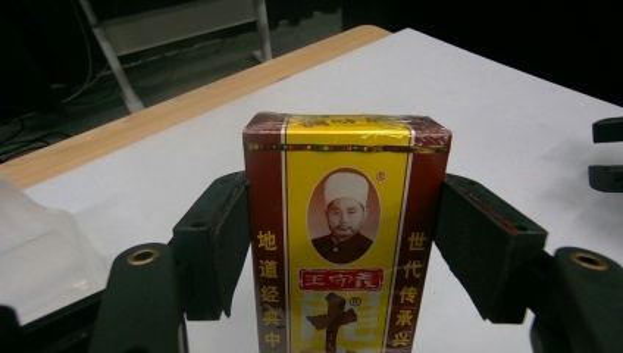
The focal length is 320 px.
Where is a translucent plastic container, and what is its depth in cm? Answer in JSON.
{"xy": [53, 268], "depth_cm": 21.7}
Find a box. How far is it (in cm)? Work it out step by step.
Pixel: (344, 172)
Endpoints: (252, 231), (433, 236)
Size in pixels = sqrt((433 - 252)**2 + (236 - 231)**2) = 181 px
Physical size ~ 5.3 cm
Distance from the camera = focal length * physical size / size in pixels = 320 * 5.3 / 181 = 9.4 cm
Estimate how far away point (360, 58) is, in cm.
47.5
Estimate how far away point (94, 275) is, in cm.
23.4
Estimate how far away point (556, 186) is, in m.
0.299
